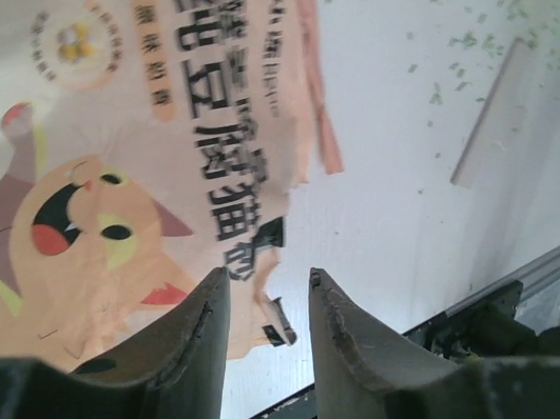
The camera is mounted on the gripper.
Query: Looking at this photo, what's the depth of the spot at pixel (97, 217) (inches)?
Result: It's roughly 8.1 inches from the lens.
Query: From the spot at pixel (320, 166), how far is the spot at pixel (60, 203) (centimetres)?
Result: Roughly 19.4 centimetres.
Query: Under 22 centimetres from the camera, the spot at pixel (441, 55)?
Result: no
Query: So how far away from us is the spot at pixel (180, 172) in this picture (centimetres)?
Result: Maybe 22.2 centimetres.
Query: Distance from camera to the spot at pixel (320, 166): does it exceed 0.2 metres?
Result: yes
